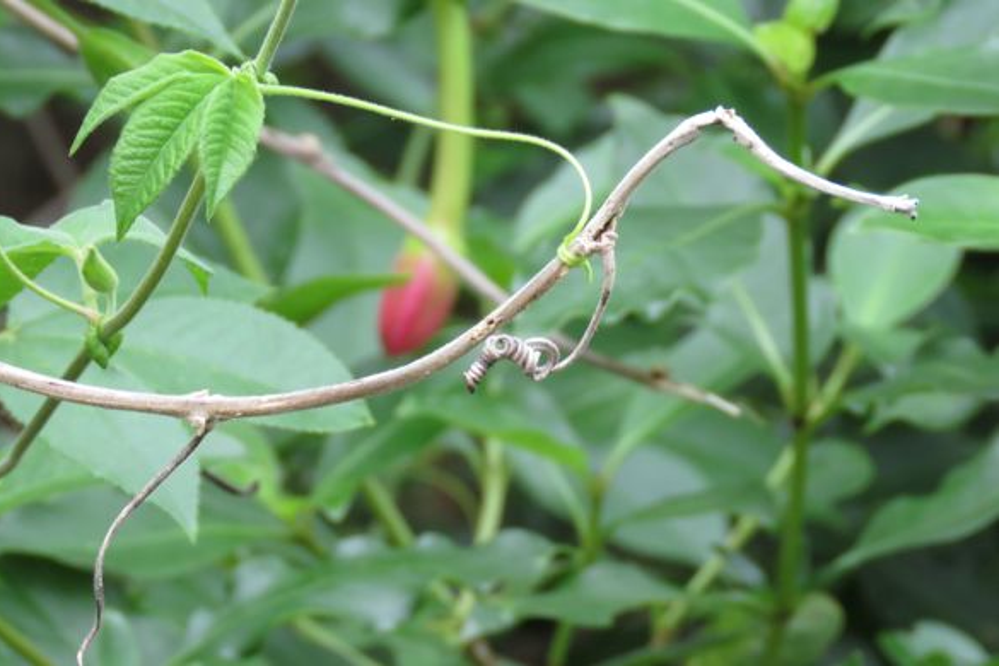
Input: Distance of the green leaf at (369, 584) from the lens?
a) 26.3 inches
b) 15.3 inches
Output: a)
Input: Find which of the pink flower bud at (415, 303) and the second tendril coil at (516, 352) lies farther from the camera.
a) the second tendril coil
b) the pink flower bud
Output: b)
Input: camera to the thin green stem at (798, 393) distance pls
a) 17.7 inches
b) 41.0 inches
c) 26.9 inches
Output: c)
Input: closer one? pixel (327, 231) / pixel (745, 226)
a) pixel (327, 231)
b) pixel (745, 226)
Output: b)
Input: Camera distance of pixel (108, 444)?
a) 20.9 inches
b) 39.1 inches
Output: a)
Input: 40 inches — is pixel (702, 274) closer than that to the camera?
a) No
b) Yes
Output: b)
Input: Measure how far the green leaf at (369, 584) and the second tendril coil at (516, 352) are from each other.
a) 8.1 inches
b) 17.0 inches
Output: a)
